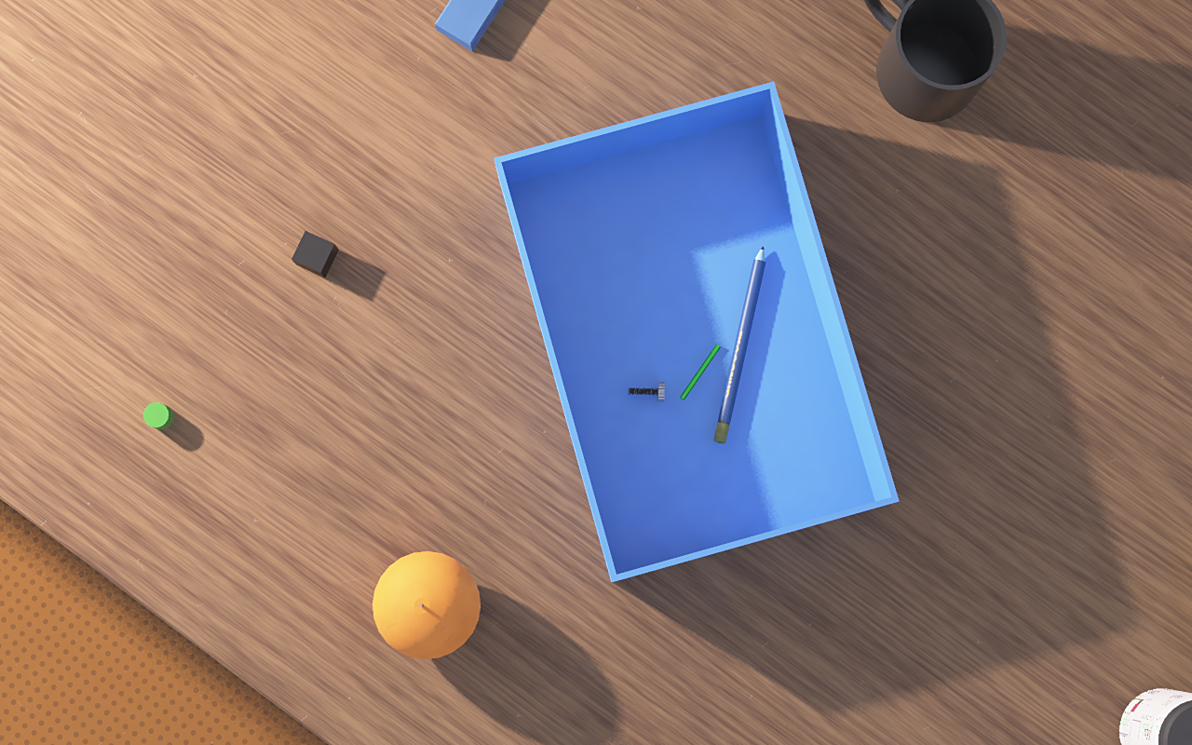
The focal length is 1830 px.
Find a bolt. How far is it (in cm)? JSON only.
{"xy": [650, 391], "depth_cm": 129.6}
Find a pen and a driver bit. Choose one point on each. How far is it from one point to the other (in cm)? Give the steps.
Pen: pixel (740, 348), depth ≈ 130.0 cm
Driver bit: pixel (700, 372), depth ≈ 130.4 cm
Offset across the image ≈ 3.3 cm
Depth offset = 130.4 − 130.0 = 0.4 cm
Distance = √(offset across the image² + depth offset²) = √(3.3² + 0.4²) = 3.3 cm
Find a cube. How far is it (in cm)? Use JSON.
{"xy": [315, 254], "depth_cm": 129.7}
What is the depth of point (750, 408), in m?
1.30
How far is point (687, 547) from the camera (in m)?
1.29
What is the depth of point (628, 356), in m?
1.31
